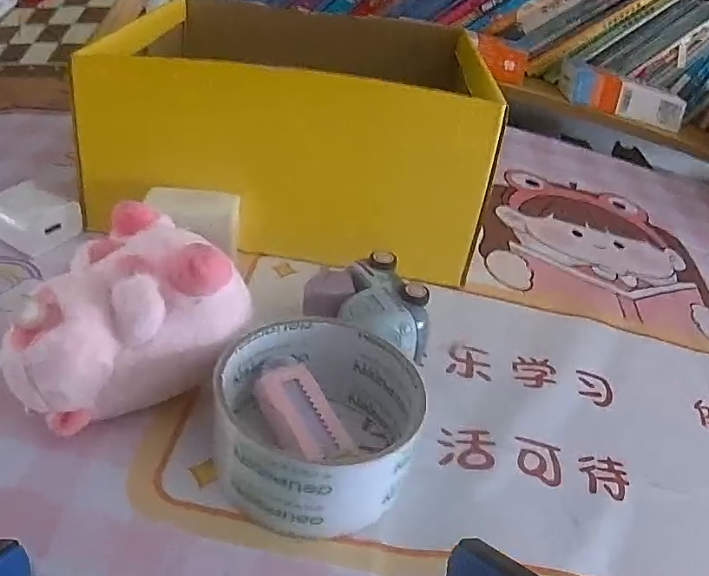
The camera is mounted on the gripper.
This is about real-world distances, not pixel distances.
**Question:** Please determine how far apart the point at (300, 411) and the point at (120, 466) are.
**Answer:** Approximately 7.8 cm.

**Question:** Please determine how far apart the point at (691, 389) and the point at (190, 439) are.
**Answer:** Approximately 29.2 cm.

**Question:** Please determine how far apart the point at (661, 405) and the point at (203, 171) are.
**Answer:** Approximately 29.1 cm.

**Question:** At what distance from the camera does the point at (120, 466) appear?
**Answer:** I'd estimate 24.6 cm.

**Question:** Estimate how far from the lens the point at (661, 405) is.
**Answer:** Around 33.7 cm.

**Question:** Judge whether the point at (203, 171) lies more than 20 cm away from the camera. Answer yes or no.
**Answer:** yes

**Question:** What depth does the camera see the point at (190, 439) at?
**Answer:** It's about 26.5 cm away.

**Question:** Is the gap between the camera and the point at (300, 411) smaller than 20 cm? Answer yes or no.
**Answer:** no

